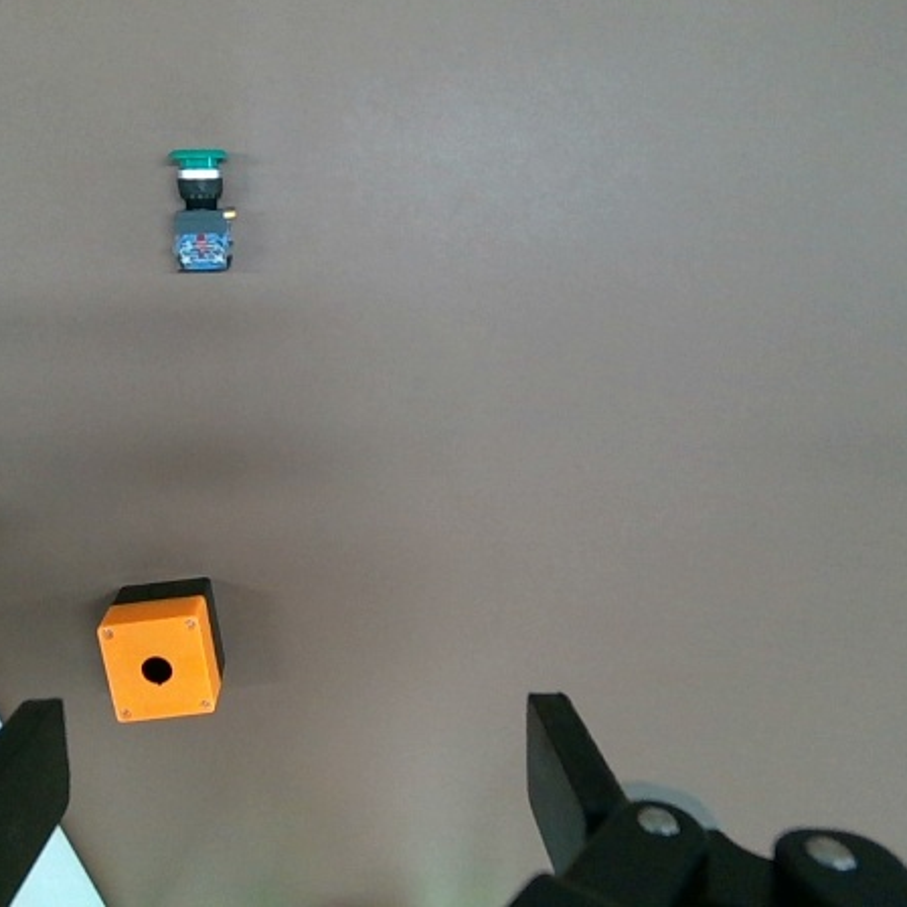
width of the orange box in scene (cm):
8.3
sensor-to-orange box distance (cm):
54.8
